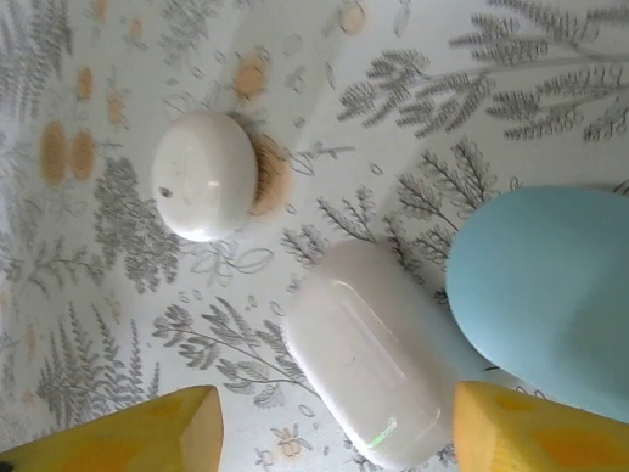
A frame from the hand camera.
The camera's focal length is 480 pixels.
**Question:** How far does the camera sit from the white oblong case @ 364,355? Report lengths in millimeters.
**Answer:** 122

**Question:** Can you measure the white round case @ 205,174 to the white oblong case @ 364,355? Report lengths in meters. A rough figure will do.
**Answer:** 0.08

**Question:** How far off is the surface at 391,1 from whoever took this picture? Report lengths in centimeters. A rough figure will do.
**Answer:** 14

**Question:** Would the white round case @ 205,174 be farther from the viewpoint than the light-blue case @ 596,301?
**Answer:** yes

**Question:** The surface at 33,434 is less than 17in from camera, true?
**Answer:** yes

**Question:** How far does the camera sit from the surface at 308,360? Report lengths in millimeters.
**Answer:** 135

